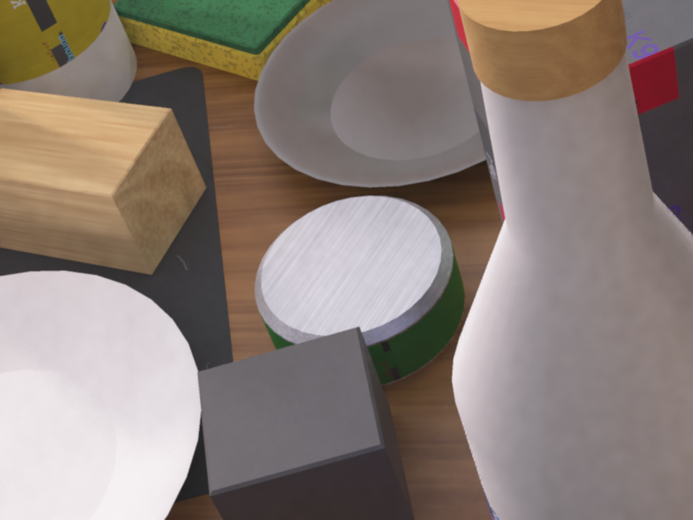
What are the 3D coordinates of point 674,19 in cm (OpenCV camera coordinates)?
(9.4, -6.9, 42.0)

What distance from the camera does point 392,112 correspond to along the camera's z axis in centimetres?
71.2

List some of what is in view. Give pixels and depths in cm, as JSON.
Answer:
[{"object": "plate", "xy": [370, 95], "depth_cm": 72.4}]

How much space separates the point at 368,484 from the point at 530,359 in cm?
21.7

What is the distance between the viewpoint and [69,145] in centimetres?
67.4

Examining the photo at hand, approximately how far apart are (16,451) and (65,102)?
0.567 feet

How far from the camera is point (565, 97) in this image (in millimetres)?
274

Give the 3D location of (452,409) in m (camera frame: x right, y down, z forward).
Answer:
(0.043, 0.060, 0.589)

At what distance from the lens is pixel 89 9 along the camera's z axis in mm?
741

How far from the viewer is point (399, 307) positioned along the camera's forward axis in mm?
585

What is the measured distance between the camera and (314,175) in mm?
670

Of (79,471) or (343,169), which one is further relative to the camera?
(343,169)

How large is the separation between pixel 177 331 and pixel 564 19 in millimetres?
385

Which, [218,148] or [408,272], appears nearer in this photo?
[408,272]

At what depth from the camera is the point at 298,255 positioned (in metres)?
0.618

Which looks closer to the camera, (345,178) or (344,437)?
(344,437)

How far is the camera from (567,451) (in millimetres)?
327

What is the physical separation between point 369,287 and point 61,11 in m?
0.240
